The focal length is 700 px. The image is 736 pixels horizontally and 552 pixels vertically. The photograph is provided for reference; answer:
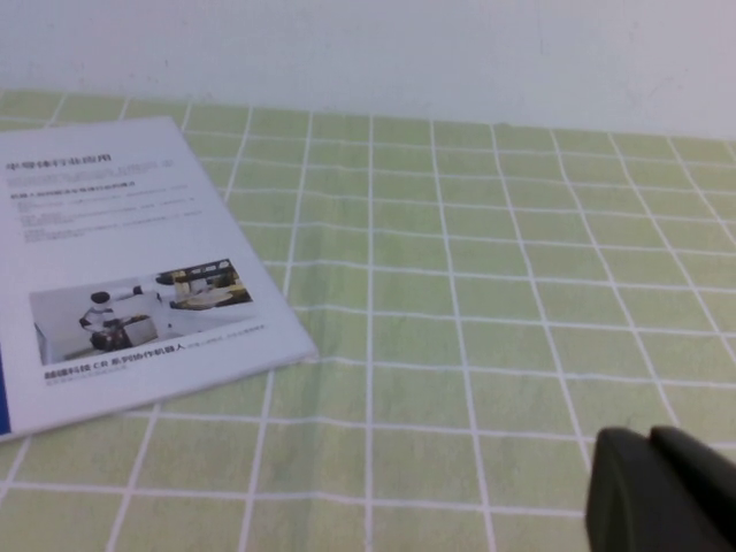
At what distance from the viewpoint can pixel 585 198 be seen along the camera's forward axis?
50.1 centimetres

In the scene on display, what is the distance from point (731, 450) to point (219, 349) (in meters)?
0.250

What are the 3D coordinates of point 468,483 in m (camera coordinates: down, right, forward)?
(0.083, 0.044, 0.300)

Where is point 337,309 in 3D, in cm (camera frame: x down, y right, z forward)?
(1.0, -1.6, 38.2)

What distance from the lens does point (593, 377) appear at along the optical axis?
14.10 inches

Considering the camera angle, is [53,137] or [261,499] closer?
[261,499]

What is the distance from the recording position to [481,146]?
1.810 ft

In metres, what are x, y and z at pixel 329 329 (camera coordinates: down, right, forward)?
(0.020, -0.019, 0.369)

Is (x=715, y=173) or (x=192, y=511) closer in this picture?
(x=192, y=511)

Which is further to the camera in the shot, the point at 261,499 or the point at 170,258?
the point at 170,258

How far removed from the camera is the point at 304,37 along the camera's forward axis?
549 mm

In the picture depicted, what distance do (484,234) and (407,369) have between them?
0.141 meters

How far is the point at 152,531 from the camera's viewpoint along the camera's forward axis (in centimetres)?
27.1

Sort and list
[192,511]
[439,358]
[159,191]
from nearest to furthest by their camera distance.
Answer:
[192,511] → [439,358] → [159,191]

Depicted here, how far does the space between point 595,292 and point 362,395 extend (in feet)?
0.543

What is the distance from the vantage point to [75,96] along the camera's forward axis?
56.2cm

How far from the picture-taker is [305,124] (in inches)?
21.94

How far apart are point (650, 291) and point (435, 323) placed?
0.455ft

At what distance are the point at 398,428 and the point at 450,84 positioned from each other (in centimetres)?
34.4

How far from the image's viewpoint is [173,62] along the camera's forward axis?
56.3 cm

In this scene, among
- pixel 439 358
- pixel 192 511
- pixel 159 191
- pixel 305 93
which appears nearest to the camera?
pixel 192 511

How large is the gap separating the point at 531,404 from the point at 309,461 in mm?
113

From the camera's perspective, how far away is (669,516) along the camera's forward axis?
3.41 inches
